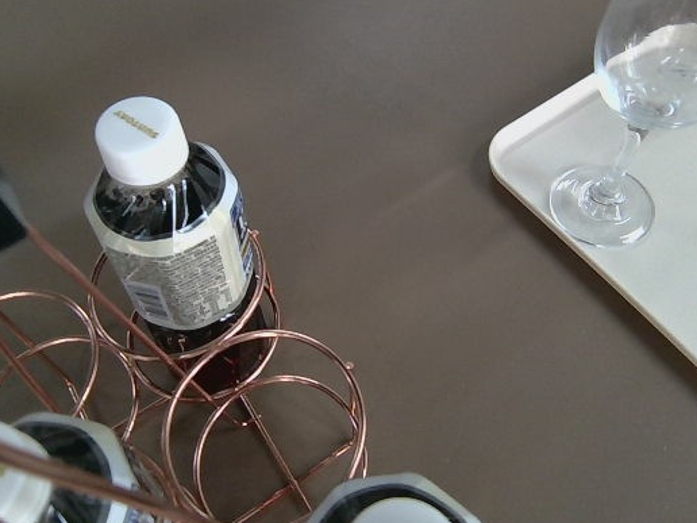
[request] In terms of distance from the camera, does pixel (234, 31) exceed pixel (162, 207)?
[reply] yes
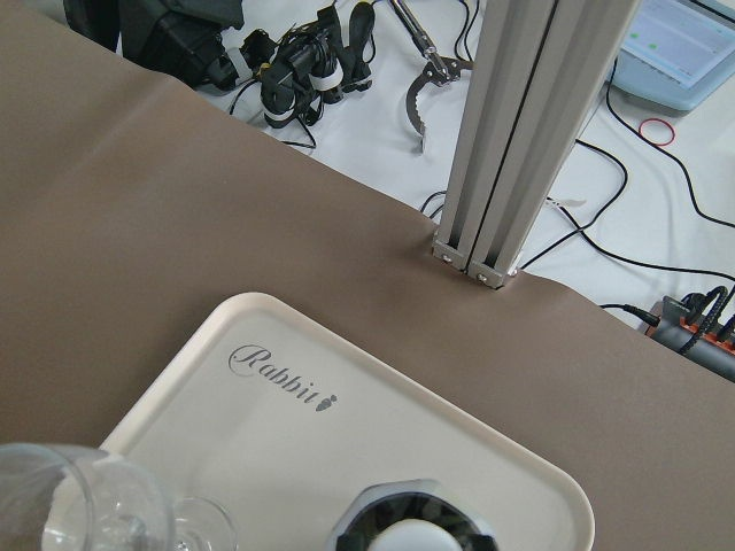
[request] In terms of distance from the camera, does pixel (508, 234) exceed pixel (22, 217)?
[reply] no
